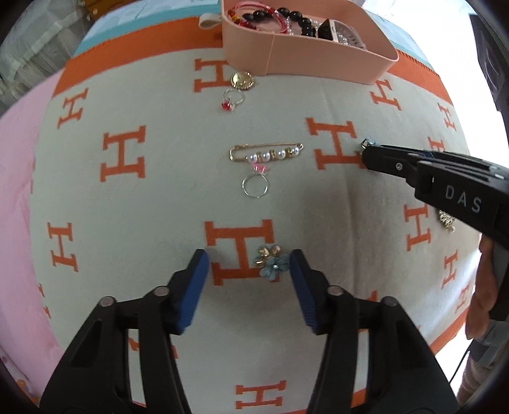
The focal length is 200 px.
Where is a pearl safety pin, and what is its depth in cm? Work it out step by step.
Position in the image: (292, 150)
Edges: (229, 154), (300, 151)
Size in the image = √((300 − 229)² + (154 − 151)²) = 71 px
Real size ≈ 5.1 cm
Distance from the camera = focal length × real size / size in the image = 200 × 5.1 / 71 = 14.4 cm
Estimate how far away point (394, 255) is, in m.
0.136
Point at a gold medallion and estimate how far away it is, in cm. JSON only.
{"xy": [242, 81], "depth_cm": 14.2}
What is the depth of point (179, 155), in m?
0.134
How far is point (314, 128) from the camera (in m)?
0.143
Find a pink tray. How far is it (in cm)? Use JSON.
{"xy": [258, 52], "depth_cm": 11.9}
